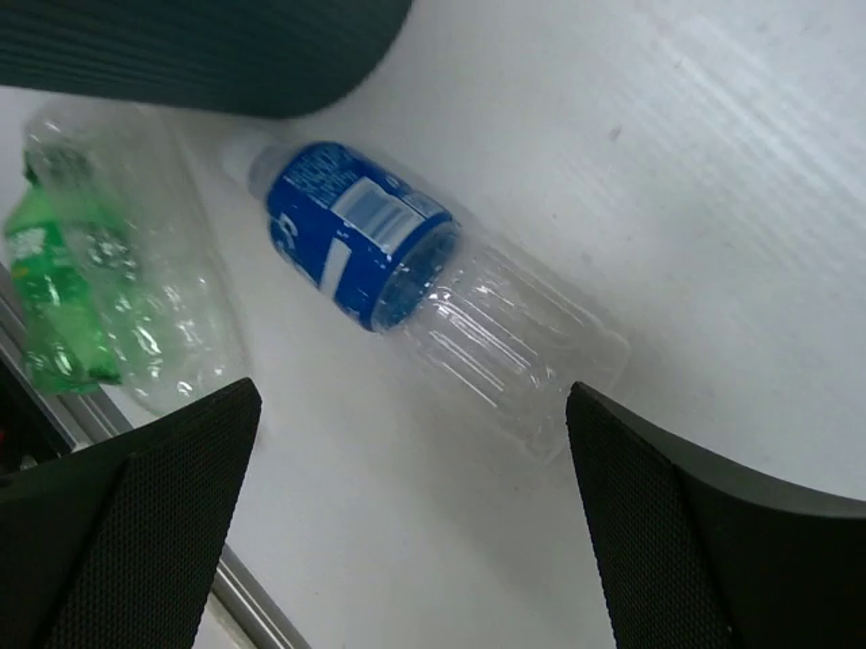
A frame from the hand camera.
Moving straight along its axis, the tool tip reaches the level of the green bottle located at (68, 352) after 103 millimeters.
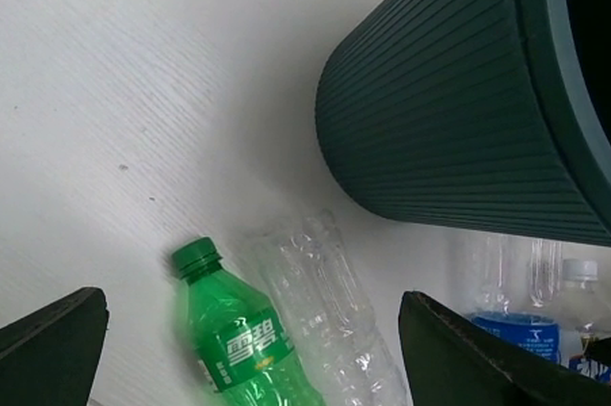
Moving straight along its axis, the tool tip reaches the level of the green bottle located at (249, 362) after 71 millimeters.
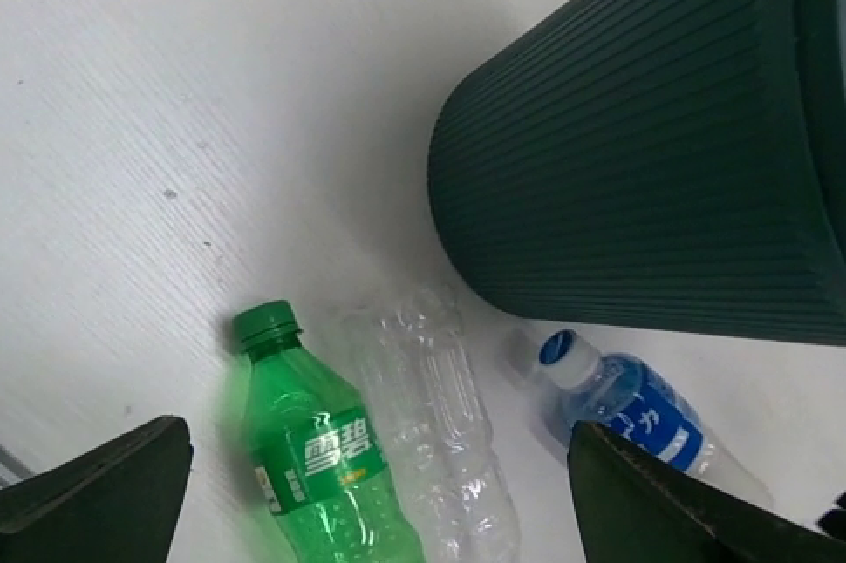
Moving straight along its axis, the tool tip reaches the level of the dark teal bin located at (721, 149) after 106 millimeters.
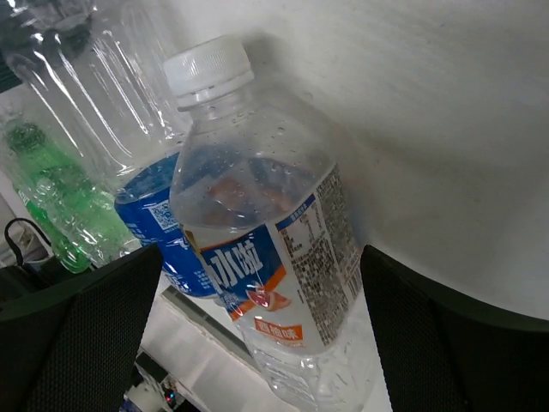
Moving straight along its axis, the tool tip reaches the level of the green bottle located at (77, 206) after 116 millimeters.
